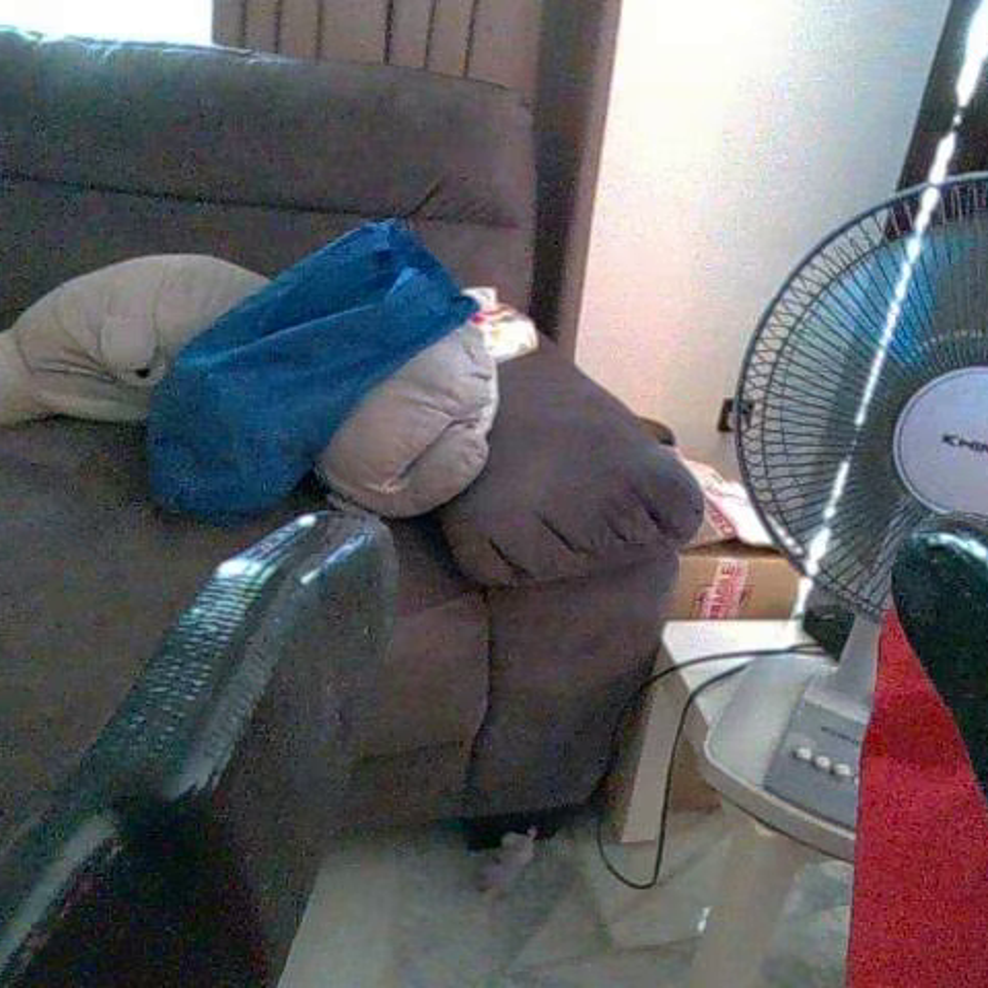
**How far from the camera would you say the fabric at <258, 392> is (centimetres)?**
around 84.3cm

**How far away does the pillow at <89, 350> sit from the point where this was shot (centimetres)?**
around 97.3cm

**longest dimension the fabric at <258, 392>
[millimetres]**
around 411mm

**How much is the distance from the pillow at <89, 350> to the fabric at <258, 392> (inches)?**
around 11.6in

